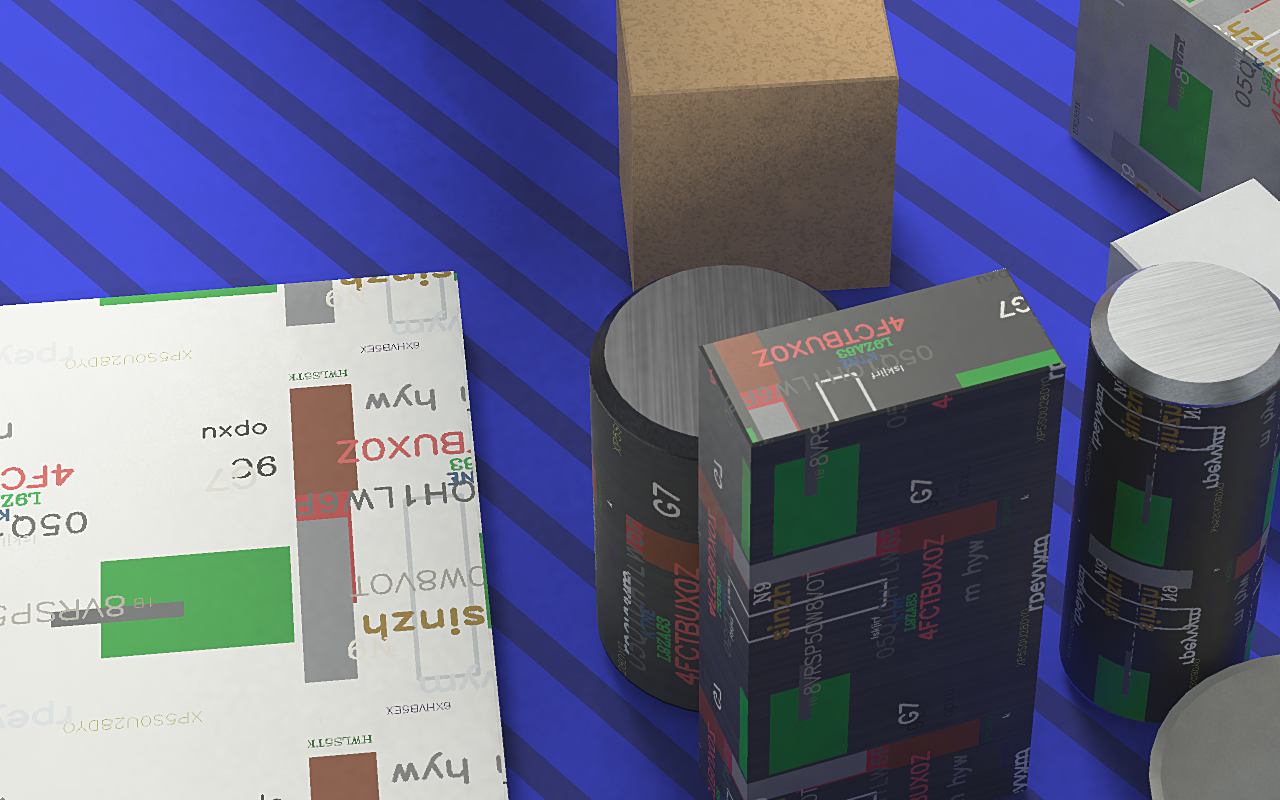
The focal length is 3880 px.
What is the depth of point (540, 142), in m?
1.254
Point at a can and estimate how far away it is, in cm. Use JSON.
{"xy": [1171, 485], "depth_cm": 100.6}
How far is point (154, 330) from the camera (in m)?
1.163
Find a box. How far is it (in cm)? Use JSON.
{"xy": [758, 137], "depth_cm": 115.5}
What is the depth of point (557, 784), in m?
1.066
